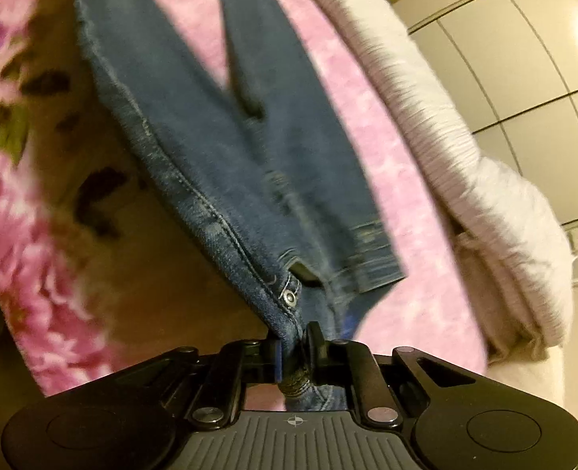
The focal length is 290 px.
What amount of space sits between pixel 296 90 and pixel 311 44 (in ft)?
0.732

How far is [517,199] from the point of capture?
0.708m

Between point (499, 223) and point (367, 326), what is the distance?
1.591 ft

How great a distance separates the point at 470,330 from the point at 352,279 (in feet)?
1.758

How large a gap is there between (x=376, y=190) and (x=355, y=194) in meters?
0.097

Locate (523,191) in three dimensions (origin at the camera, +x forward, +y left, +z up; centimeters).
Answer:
(78.1, -80.5, 16.7)

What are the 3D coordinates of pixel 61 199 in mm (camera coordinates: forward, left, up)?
(188, 184, 32)

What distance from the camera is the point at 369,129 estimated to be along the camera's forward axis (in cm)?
58.4

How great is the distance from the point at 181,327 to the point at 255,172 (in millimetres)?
182

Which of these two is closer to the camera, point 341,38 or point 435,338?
point 435,338

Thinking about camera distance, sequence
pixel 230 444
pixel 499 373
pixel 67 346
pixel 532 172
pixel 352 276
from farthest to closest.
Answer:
1. pixel 532 172
2. pixel 499 373
3. pixel 352 276
4. pixel 67 346
5. pixel 230 444

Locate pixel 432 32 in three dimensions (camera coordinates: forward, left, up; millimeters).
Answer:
(1637, -1049, 1524)

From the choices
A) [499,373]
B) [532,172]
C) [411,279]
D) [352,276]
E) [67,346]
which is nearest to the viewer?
[67,346]

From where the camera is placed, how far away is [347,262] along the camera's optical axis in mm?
377

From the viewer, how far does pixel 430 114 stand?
65.4 cm

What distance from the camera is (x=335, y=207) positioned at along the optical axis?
0.395 m

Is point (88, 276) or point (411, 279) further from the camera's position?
point (411, 279)

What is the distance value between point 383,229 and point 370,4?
2.781ft

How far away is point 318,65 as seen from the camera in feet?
1.765

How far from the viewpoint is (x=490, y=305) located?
2.274ft

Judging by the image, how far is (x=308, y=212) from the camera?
36.2 centimetres

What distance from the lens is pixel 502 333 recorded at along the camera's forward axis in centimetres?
68.6

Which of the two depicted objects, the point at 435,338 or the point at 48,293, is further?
the point at 435,338
